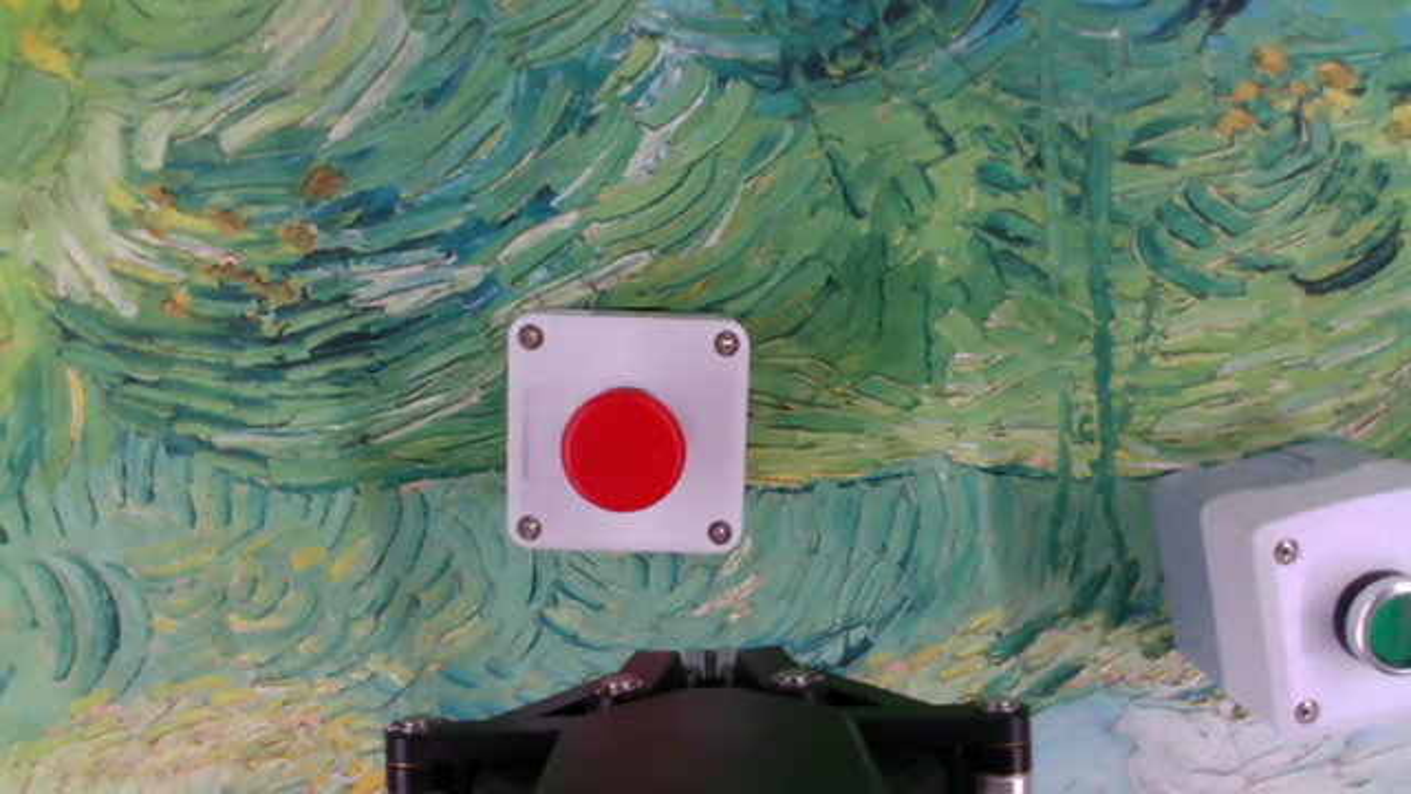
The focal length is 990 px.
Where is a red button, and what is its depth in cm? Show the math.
Position in the image: (625, 440)
Opposite edges: (563, 449), (684, 449)
Size in the image = 684 − 563 = 121 px
Real size ≈ 3.4 cm
Depth = focal length × real size / size in the image = 990 × 3.4 / 121 = 27.8 cm
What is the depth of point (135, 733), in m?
0.383
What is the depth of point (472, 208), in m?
0.356
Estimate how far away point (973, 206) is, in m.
0.359
